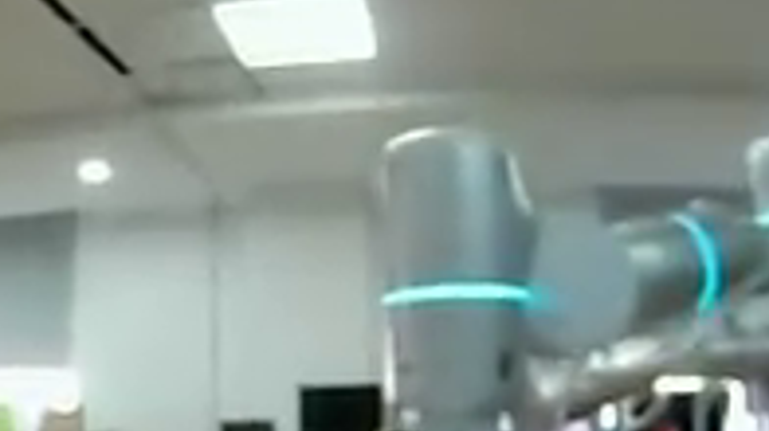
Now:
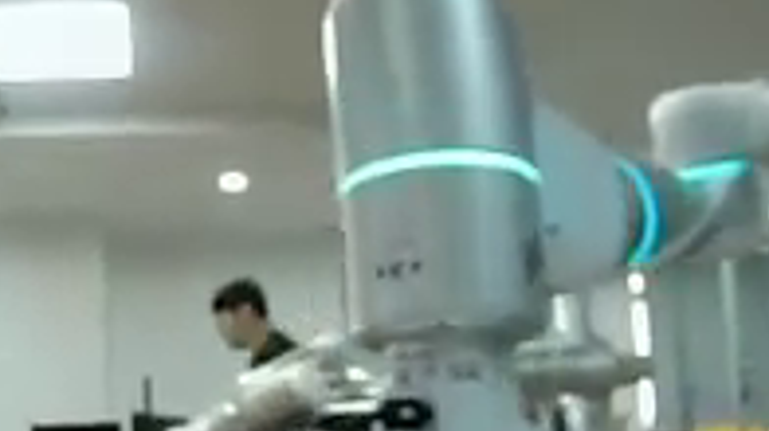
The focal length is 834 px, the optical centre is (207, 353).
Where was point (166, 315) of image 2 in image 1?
hidden
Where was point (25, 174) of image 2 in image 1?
[283, 148]
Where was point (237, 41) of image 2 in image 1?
[469, 18]
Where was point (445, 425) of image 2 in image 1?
out of view
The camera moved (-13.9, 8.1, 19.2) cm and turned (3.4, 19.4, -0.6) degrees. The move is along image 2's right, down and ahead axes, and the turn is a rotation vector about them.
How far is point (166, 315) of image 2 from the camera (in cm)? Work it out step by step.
Same point in image 1: hidden, so can't triangulate
Depth by eye ≈ 514.3 cm
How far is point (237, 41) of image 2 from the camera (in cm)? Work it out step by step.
Same point in image 1: (469, 18)
Lens distortion: too large to triangulate
Depth by eye ≈ 323.8 cm
